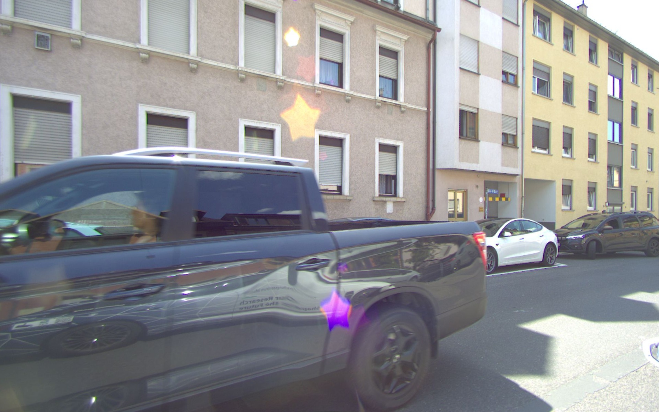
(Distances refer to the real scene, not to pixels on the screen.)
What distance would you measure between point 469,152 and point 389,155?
365 cm

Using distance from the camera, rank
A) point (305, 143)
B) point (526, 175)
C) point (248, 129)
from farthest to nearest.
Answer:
point (526, 175), point (305, 143), point (248, 129)

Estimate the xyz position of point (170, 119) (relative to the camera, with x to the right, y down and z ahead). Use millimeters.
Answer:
(-4142, -2192, 8648)

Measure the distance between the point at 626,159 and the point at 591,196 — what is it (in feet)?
18.4

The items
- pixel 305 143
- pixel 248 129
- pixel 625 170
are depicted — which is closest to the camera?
pixel 248 129

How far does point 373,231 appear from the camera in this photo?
258 centimetres

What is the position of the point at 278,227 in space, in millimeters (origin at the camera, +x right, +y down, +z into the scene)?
(-361, 121, 2256)

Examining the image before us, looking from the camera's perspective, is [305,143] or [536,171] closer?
[305,143]

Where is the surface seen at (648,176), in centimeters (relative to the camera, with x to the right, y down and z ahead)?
(2332, -224, 2492)

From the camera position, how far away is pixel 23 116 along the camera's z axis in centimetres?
718

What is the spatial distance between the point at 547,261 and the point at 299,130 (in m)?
8.38

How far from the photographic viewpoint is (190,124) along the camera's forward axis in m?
8.76

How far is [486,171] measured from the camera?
14913 mm

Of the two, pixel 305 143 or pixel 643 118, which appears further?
pixel 643 118

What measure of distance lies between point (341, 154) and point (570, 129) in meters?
15.4

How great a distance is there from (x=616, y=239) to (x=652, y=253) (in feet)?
5.90

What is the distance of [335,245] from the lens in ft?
7.92

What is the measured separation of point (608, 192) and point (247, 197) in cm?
2652

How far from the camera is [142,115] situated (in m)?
8.21

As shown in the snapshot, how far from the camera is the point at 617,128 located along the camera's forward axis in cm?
2216

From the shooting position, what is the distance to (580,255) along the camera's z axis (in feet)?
41.5

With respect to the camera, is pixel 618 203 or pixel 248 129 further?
pixel 618 203

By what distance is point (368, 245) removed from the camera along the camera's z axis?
2.51 m
